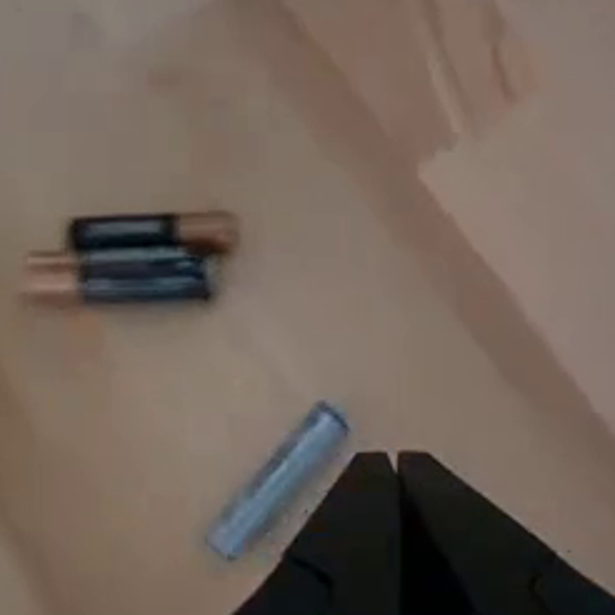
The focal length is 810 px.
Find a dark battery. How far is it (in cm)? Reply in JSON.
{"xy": [203, 231], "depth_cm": 20.5}
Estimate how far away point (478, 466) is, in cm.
19.4
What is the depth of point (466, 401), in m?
0.197
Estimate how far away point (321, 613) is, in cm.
6.3
